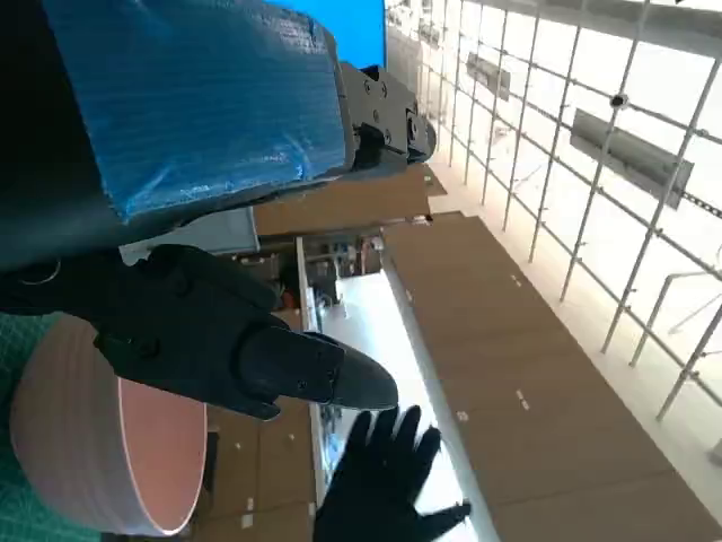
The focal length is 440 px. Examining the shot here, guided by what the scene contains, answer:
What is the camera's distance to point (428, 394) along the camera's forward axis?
2.870 metres

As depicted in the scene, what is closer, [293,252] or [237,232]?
[237,232]

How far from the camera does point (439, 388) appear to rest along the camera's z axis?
104.99 inches

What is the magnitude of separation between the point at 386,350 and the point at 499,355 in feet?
2.697

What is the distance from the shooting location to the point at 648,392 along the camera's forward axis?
292.0 cm

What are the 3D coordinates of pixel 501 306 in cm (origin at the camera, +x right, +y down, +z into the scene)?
(102.1, 23.4, 318.1)

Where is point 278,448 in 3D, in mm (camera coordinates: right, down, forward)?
(-424, 910, 2297)

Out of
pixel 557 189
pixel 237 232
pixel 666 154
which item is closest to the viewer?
pixel 237 232

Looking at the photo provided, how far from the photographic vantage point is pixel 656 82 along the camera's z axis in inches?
118.76

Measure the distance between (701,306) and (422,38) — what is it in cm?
435.9

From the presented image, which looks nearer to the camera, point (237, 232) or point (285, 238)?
point (237, 232)

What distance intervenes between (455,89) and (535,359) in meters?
3.873

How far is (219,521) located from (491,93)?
4.696m

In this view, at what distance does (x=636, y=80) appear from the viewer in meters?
3.163

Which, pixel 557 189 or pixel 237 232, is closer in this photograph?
pixel 237 232

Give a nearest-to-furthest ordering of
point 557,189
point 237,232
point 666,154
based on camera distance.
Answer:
point 237,232 → point 666,154 → point 557,189

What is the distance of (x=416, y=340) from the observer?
3094mm

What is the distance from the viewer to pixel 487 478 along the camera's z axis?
7.274 feet

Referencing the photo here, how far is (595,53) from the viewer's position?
136.97 inches

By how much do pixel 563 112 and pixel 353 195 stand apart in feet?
6.610

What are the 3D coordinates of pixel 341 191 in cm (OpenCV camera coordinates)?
(-14.9, -67.2, 360.6)

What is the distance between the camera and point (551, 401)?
2.544m

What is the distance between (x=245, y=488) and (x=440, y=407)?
1183mm
